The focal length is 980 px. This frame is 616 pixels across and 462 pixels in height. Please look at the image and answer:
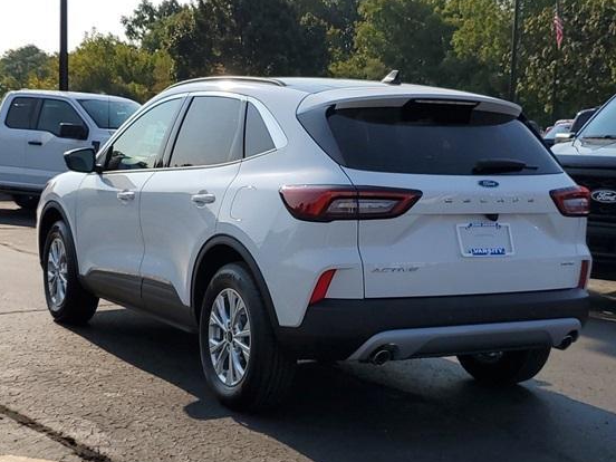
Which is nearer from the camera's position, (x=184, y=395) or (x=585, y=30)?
(x=184, y=395)

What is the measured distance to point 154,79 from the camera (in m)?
64.1

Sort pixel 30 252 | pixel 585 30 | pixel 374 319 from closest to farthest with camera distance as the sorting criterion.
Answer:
pixel 374 319 → pixel 30 252 → pixel 585 30

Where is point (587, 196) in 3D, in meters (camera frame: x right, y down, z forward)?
(1.51, -0.18, 5.28)

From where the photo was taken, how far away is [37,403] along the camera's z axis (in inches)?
208

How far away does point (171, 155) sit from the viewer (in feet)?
19.9

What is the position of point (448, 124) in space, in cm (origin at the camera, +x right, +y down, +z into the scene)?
(74, -56, 514)

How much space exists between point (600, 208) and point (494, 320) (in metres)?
3.79

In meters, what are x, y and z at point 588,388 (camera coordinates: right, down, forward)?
(1.73, 0.98, 6.00)

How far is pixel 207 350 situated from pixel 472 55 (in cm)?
6532

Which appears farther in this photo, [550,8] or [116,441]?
[550,8]

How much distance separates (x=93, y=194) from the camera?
22.6 ft

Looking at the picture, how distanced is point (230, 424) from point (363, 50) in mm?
69462

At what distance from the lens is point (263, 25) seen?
6145cm

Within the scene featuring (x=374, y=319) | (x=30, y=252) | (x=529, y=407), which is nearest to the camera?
(x=374, y=319)

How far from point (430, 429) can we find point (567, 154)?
170 inches

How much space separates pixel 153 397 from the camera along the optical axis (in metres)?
5.48

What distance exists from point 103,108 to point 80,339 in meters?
9.25

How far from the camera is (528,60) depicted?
51093 mm

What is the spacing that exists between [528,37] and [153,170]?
156 ft

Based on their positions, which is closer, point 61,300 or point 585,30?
point 61,300

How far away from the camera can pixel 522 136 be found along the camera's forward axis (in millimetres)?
5388

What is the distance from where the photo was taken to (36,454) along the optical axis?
4478mm
